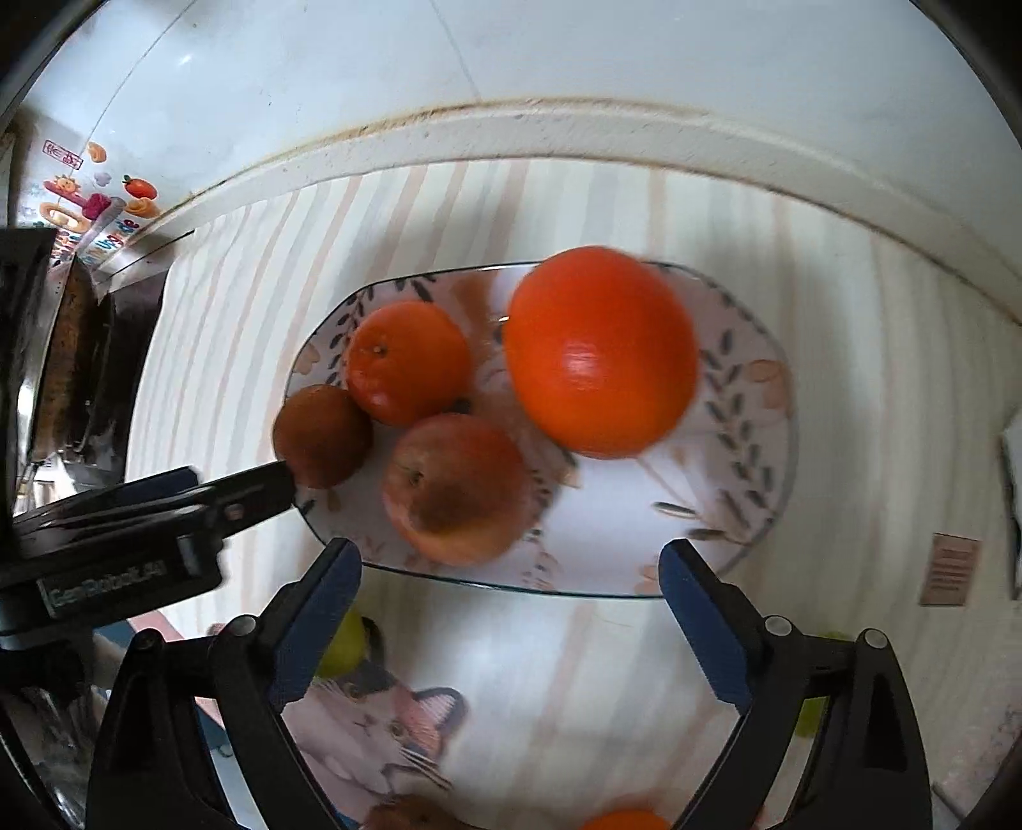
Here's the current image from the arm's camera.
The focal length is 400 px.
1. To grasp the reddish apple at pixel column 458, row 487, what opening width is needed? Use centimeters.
About 5.7cm
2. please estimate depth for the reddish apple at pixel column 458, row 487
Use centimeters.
About 14.1cm
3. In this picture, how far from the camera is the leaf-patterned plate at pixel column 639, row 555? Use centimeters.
About 17.0cm
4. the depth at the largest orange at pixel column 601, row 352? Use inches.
About 4.9in
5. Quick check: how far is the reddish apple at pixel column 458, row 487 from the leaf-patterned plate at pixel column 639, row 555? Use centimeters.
About 9.1cm
